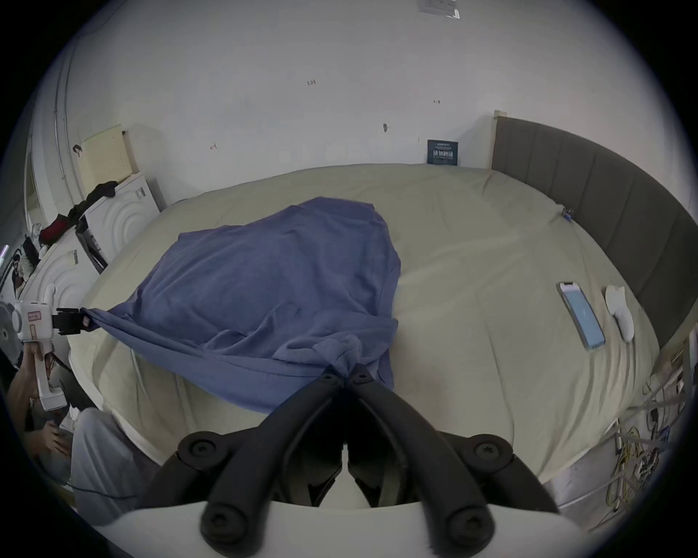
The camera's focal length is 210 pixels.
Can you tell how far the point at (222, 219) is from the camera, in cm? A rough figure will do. 57 cm
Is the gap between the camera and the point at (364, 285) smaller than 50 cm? Yes
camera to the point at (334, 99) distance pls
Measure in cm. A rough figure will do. 74 cm
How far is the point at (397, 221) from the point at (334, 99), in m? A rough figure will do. 0.82 m
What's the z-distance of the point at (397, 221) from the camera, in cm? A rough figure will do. 43 cm
